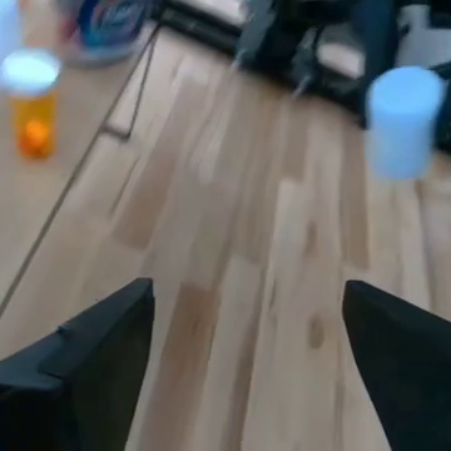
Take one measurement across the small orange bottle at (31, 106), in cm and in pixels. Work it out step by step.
Physical span ≈ 6.5 cm
Edges: (31, 49), (31, 158)
Apparent span = 158 - 49 = 109 px
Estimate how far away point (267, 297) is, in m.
0.43
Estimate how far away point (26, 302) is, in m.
0.35
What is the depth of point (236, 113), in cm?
57.6
